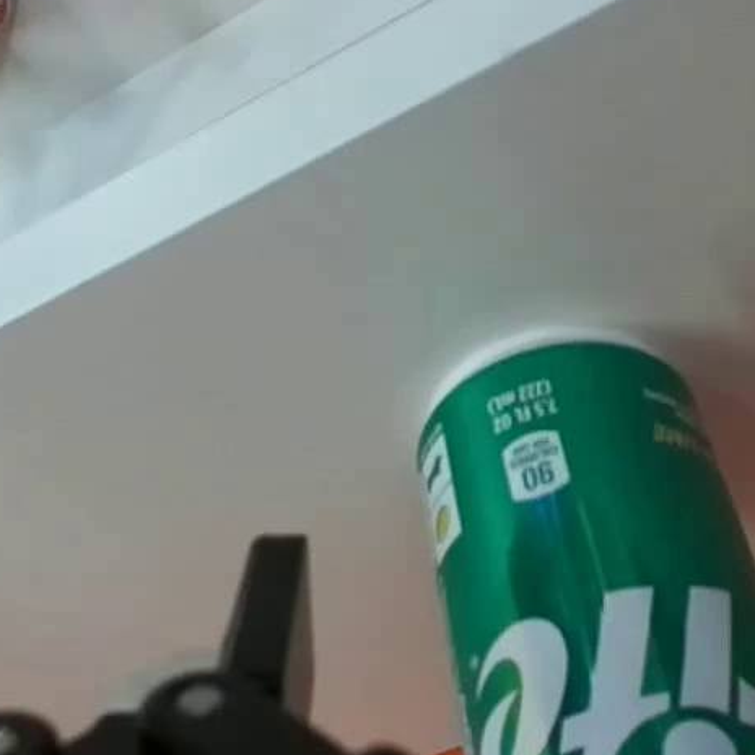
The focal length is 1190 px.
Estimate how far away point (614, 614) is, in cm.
17.7
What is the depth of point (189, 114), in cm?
66.7
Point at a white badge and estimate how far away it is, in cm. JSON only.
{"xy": [537, 464], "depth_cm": 19.9}
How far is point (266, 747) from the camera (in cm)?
10.7
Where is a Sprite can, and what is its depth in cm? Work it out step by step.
Pixel: (624, 588)
Endpoints: (453, 670), (754, 559)
Size in pixels = sqrt((754 - 453)^2 + (670 - 559)^2) = 321 px
Actual size ≈ 5.2 cm
Distance from the camera = focal length * actual size / size in pixels = 1190 * 5.2 / 321 = 19.3 cm
